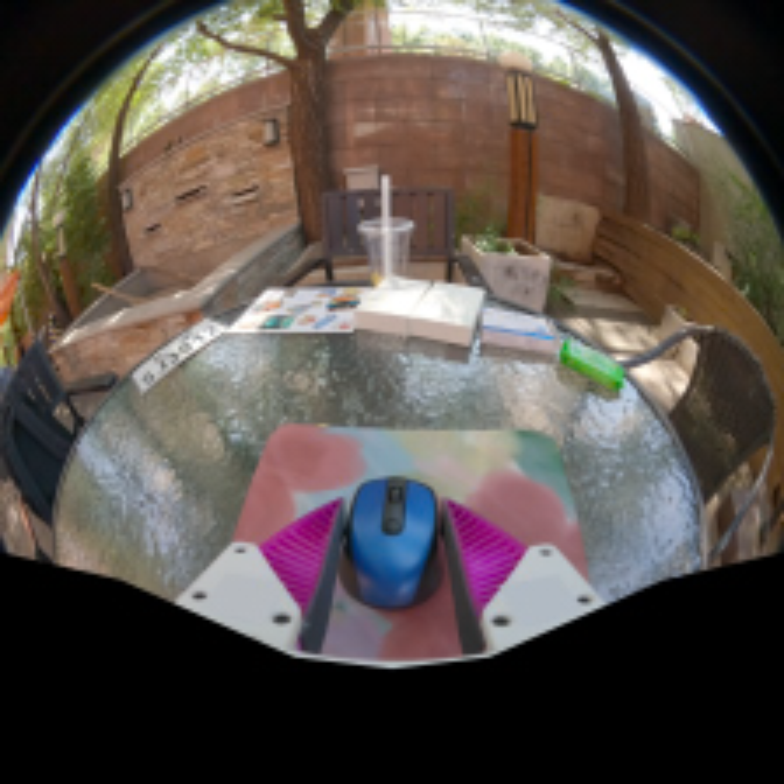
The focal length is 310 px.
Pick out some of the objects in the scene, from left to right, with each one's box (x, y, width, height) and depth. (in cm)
1. white paper strip: [133, 318, 95, 78], 39.0 cm
2. colorful printed paper: [231, 287, 129, 45], 44.9 cm
3. colorful mouse pad: [234, 424, 354, 238], 21.8 cm
4. dark patio chair: [287, 189, 199, 98], 92.2 cm
5. white book: [354, 280, 76, 56], 37.7 cm
6. clear plastic cup: [357, 217, 56, 67], 42.1 cm
7. white book: [410, 284, 76, 62], 36.8 cm
8. stone planter box: [462, 238, 91, 74], 144.5 cm
9. white book: [483, 308, 77, 46], 35.6 cm
10. green plastic object: [560, 340, 63, 52], 30.8 cm

